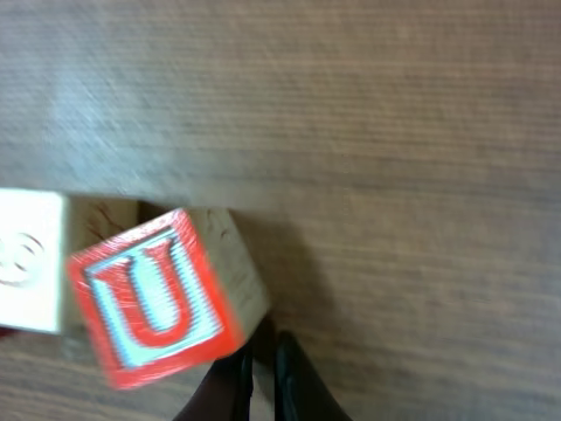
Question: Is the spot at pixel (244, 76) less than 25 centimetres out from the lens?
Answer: Yes

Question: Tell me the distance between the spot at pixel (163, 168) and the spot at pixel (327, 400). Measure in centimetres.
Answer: About 7.4 centimetres.

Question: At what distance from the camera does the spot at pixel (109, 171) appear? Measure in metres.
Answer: Looks like 0.108 metres.

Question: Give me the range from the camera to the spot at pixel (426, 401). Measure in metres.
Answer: Estimated at 0.096 metres.

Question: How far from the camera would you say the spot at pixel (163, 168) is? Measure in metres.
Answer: Roughly 0.106 metres from the viewpoint.

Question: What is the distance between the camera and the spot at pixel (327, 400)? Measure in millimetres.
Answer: Maybe 61 millimetres.

